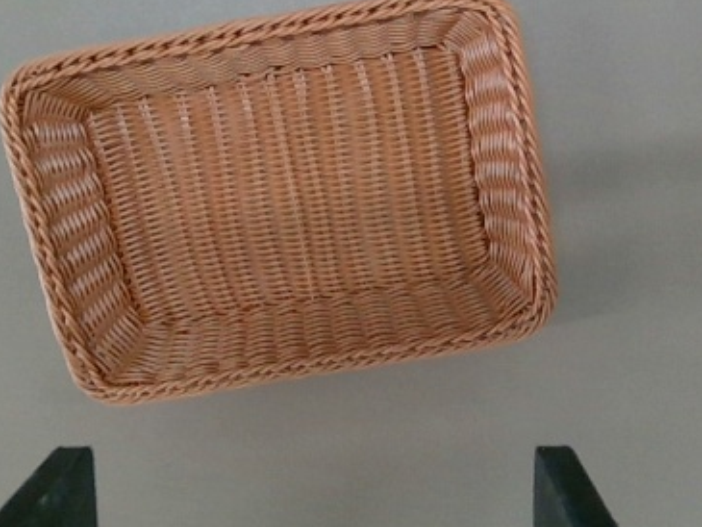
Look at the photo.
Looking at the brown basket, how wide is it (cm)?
Around 23.9 cm, I'd say.
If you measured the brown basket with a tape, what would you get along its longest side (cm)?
Roughly 34.1 cm at its longest.
